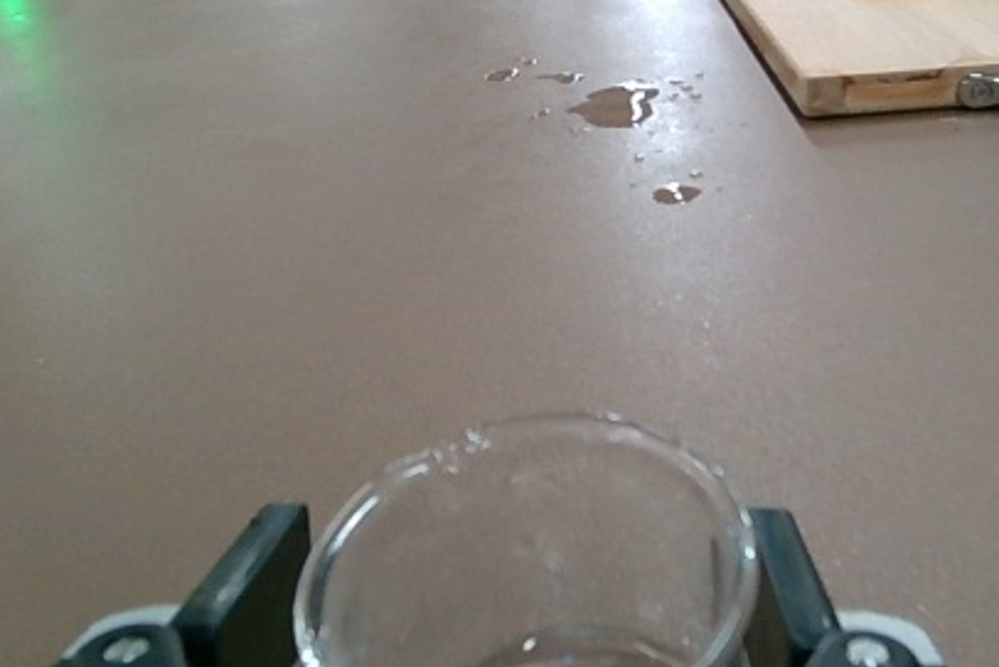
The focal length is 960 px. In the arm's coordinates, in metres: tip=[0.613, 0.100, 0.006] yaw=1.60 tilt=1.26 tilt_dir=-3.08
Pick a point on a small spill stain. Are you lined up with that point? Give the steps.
Small spill stain: at (621, 104)
Going straight down, the gripper lands at: (533, 543)
Gap right in the image ≈ 0.024 m
Gap up in the image ≈ 0.267 m
Image right, in the arm's axes = (cos(yaw), sin(yaw)) = (cos(1.60), sin(1.60)) = (-0.029, 1.000)
Image up, in the arm's axes = (-sin(yaw), cos(yaw)) = (-1.000, -0.029)
Move = gap right * image right + gap up * image up = 0.024 * (-0.029, 1.000) + 0.267 * (-1.000, -0.029) = (-0.268, 0.016) m
Goal = tip + move = (0.613, 0.100) + (-0.268, 0.016) = (0.345, 0.116) m
Length of the move = sqrt((-0.268)^2 + 0.016^2) = 0.268 m
Lined up (within 0.02 m)? 0.268 >= 0.02, so no
